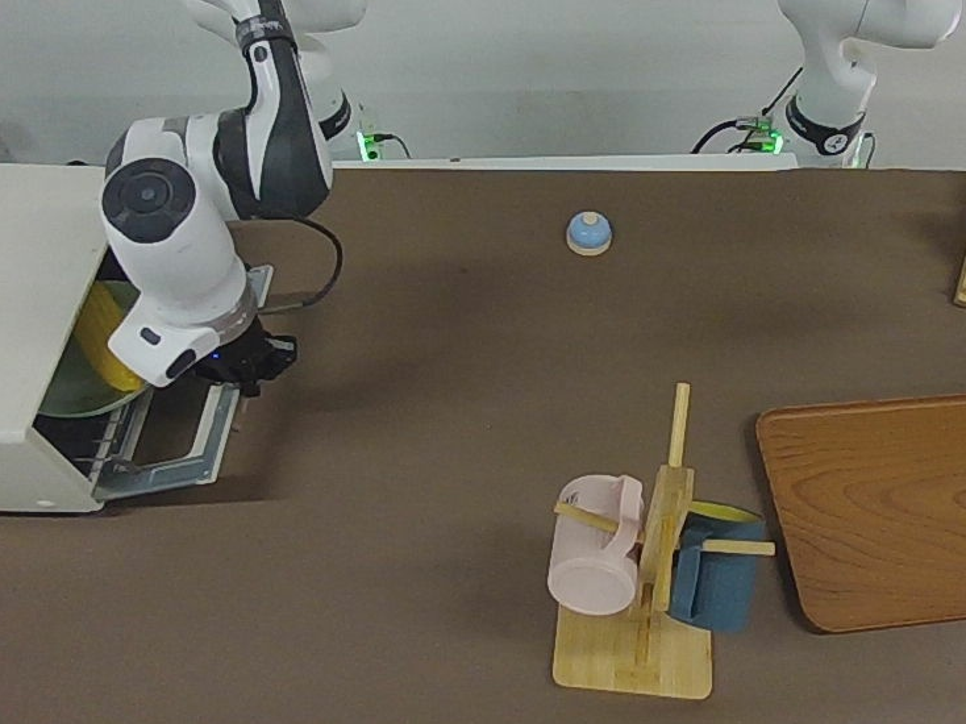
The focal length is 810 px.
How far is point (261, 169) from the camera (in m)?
0.697
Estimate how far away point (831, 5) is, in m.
1.133
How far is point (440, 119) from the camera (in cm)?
194.3
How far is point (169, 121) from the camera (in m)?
0.699
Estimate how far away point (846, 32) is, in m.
1.158
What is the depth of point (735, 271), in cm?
113.5
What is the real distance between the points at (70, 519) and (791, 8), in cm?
114.2
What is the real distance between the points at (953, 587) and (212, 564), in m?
0.804
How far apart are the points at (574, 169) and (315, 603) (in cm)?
71.7
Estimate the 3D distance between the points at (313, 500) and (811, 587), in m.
0.561
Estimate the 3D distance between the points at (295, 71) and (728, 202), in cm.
68.9
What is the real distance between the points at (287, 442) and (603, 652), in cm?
44.2
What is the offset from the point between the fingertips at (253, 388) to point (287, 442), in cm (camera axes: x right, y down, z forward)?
2.8, 6.7, 3.4
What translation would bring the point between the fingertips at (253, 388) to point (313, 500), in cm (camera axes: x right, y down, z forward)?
7.3, 12.7, -0.9
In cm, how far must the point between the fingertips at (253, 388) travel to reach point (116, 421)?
16.2
